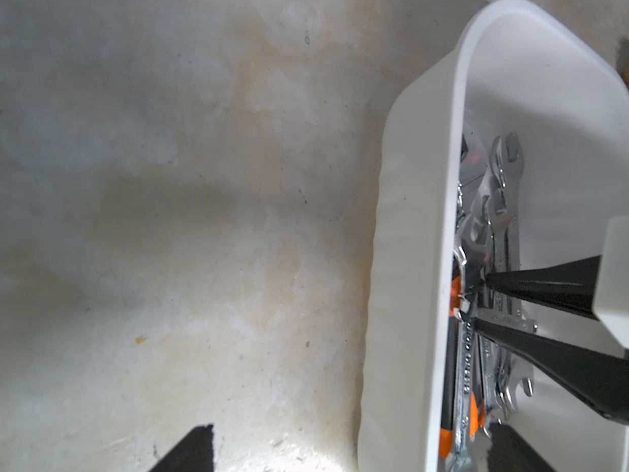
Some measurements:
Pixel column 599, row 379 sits 12 cm from the camera.
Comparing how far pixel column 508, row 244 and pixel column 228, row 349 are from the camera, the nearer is pixel column 228, row 349.
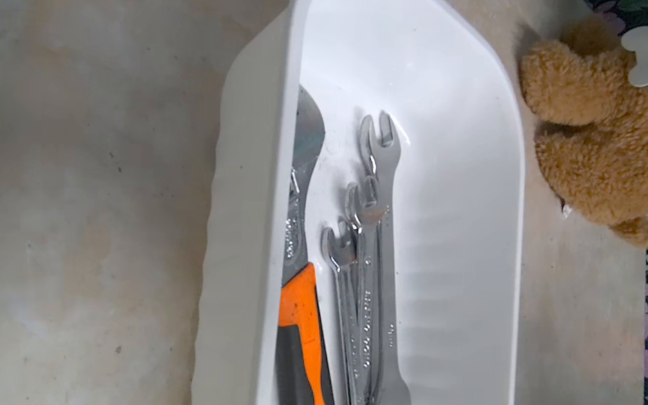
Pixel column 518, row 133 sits 25 cm from the camera.
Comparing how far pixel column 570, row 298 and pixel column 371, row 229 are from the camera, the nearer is pixel column 371, row 229.
